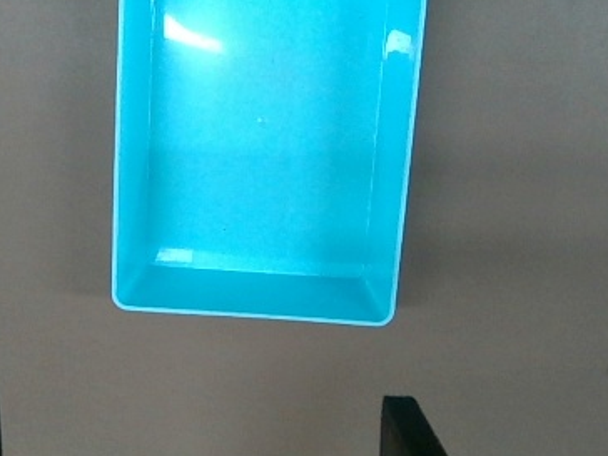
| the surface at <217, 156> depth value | 24.5in. |
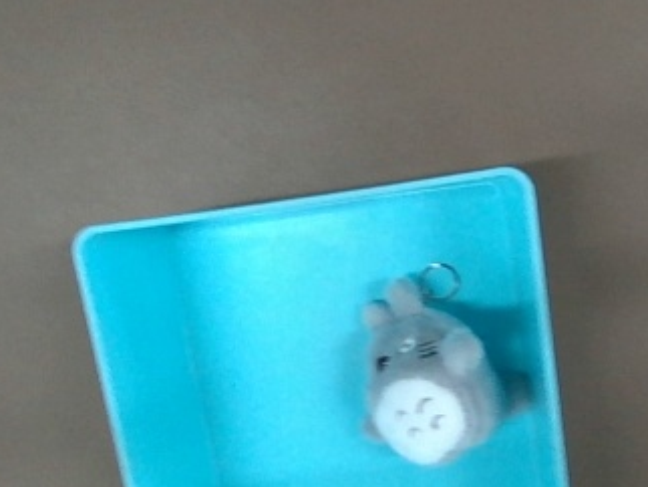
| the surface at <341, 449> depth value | 20.7in. |
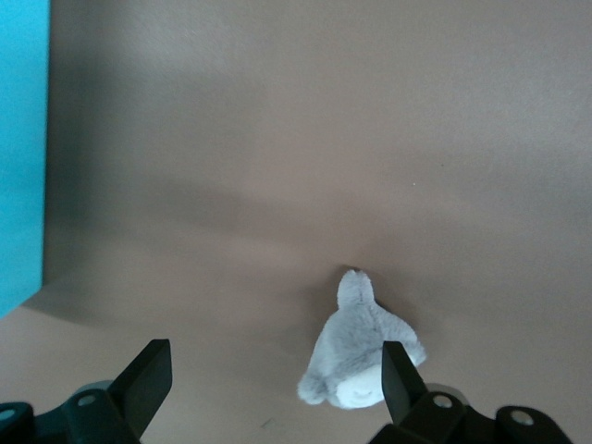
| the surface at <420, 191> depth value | 11.1in. |
